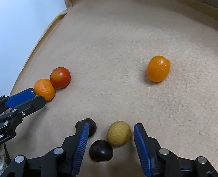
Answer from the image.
The dark fruit @ 100,150 is at a depth of 12 centimeters.
The vector from the kumquat @ 158,71 to the dark fruit @ 100,150 has a length of 10 centimeters.
The z-distance from the camera to the kumquat @ 158,71 is 12 centimeters.
